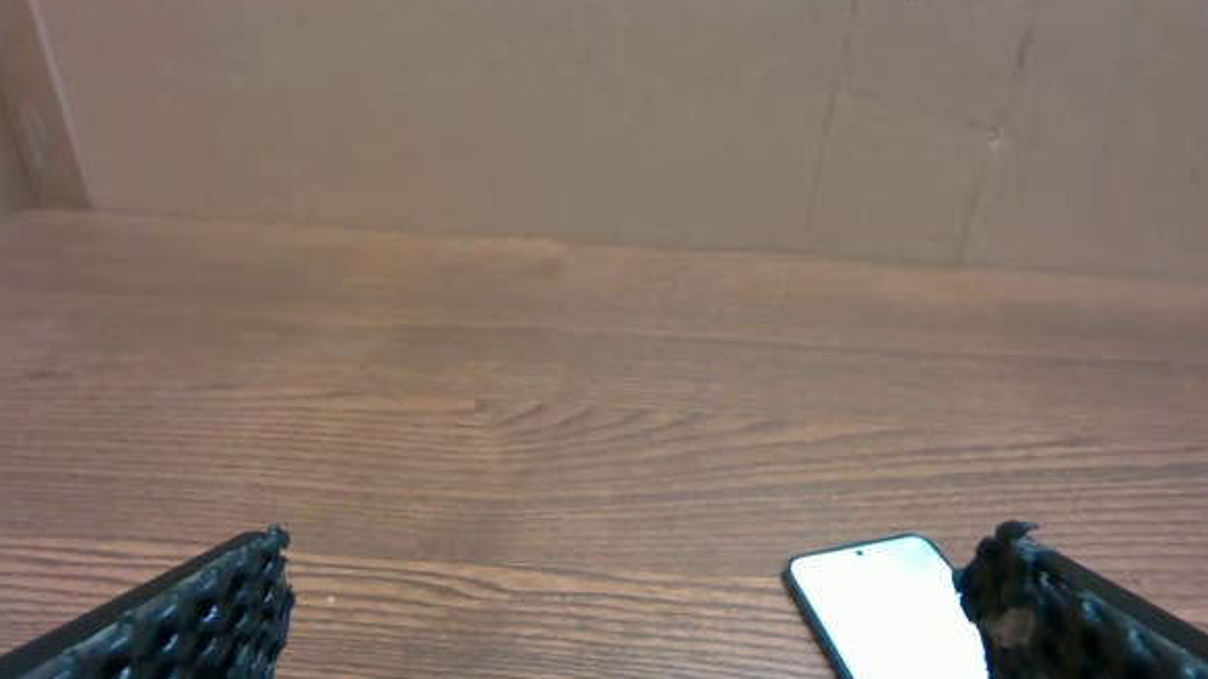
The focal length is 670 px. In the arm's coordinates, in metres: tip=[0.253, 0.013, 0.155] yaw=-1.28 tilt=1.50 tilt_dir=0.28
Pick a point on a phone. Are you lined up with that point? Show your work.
Phone: pixel (870, 589)
Going straight down, the gripper lands: below the image
Error right in the image ≈ 0.126 m
Error up in the image ≈ 0.131 m
Image right, in the arm's axes = (cos(yaw), sin(yaw)) = (cos(-1.28), sin(-1.28)) = (0.287, -0.958)
Image up, in the arm's axes = (-sin(yaw), cos(yaw)) = (0.958, 0.287)
Move = error right × image right + error up × image up = 0.126 × (0.287, -0.958) + 0.131 × (0.958, 0.287) = (0.162, -0.083) m
Goal = tip + move = (0.253, 0.013) + (0.162, -0.083) = (0.415, -0.070) m
Length of the move = √(0.162² + (-0.083)²) = 0.182 m
Lined up (within 0.02 m)? 0.182 ≥ 0.02, so no
